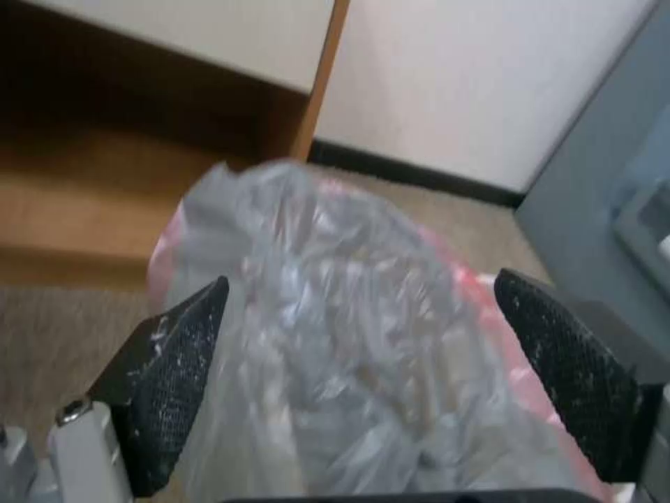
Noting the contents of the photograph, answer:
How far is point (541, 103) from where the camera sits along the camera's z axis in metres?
0.837

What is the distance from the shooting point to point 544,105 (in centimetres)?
84.6

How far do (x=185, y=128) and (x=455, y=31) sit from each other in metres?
0.538

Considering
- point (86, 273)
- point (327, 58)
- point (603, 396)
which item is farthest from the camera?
point (86, 273)

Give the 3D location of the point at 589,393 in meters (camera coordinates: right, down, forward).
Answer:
(0.064, 0.026, 0.085)

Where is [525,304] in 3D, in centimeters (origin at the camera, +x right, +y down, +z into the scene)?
(6.2, 1.2, 11.0)

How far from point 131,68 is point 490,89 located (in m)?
0.731

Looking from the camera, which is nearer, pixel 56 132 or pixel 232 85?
pixel 56 132

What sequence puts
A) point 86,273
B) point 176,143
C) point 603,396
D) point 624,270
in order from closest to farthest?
point 603,396
point 86,273
point 176,143
point 624,270

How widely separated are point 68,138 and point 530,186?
1087 mm

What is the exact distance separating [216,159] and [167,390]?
53.5cm

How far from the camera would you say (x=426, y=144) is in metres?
0.821

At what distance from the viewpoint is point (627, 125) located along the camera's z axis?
75.3 cm

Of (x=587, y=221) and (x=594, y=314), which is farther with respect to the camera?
(x=587, y=221)

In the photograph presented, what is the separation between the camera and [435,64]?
0.707 metres

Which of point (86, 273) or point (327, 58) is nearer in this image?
point (327, 58)

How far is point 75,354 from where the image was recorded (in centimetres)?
40.0

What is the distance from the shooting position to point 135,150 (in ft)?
1.706

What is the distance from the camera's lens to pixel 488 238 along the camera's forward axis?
2.908 ft

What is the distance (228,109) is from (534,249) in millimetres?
834

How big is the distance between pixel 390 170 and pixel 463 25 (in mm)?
277

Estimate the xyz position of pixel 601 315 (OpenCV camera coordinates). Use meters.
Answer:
(0.073, 0.012, 0.092)

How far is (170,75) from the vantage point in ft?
1.949
